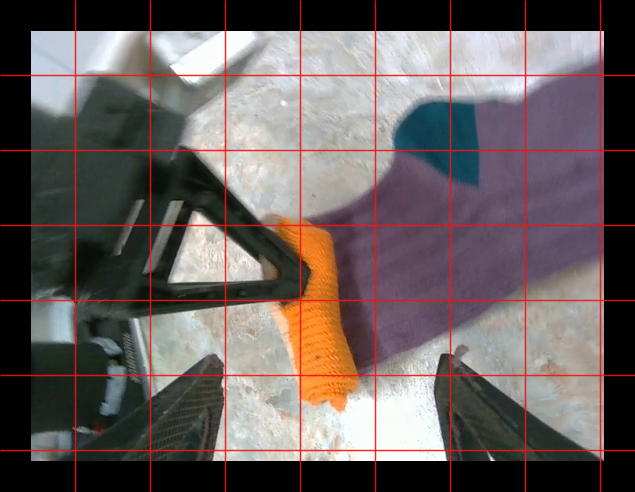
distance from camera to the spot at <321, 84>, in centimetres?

It's 24.9 cm away.

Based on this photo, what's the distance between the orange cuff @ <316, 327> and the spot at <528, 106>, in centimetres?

Just about 14.7 cm.

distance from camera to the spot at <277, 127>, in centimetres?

It's roughly 26.4 cm from the lens.

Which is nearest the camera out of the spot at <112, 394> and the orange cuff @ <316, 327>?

The nearer one is the orange cuff @ <316, 327>.

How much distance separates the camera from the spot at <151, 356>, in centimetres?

I'd say 27.3 cm.

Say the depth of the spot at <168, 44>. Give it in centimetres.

About 13.5 cm.

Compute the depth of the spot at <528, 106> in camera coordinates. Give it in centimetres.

Somewhere near 16.7 cm.

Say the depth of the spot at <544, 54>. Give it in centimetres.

16.9 cm from the camera.

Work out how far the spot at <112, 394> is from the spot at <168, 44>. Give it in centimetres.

Roughly 25.0 cm in a straight line.

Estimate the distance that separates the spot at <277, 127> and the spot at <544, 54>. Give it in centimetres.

About 17.1 cm apart.

